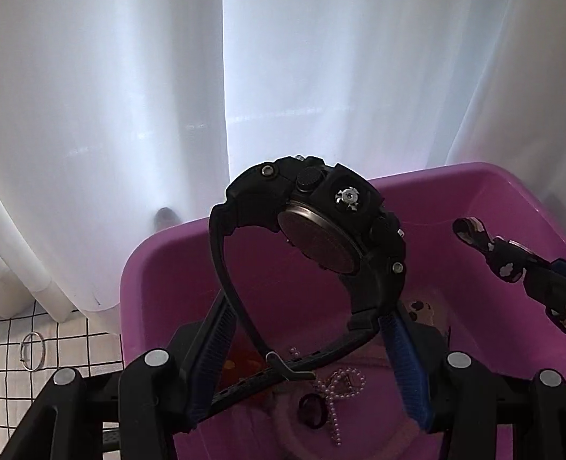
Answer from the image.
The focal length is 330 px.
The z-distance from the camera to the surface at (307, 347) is 336 millimetres.
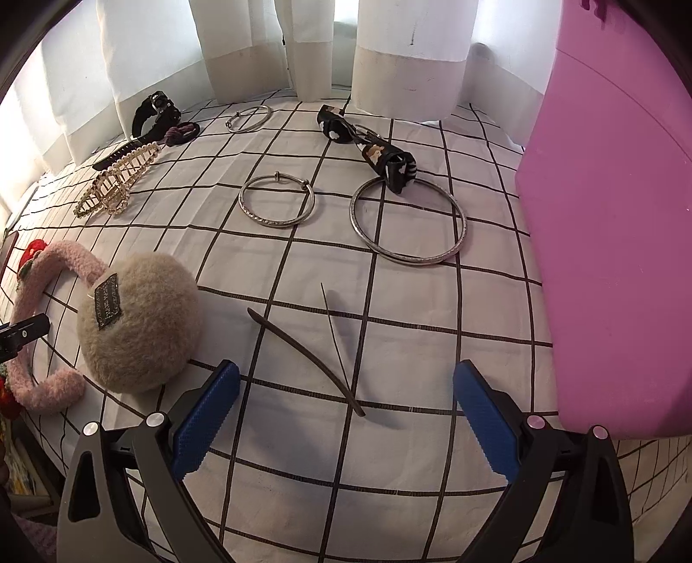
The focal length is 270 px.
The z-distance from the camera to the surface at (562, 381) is 98 millimetres.
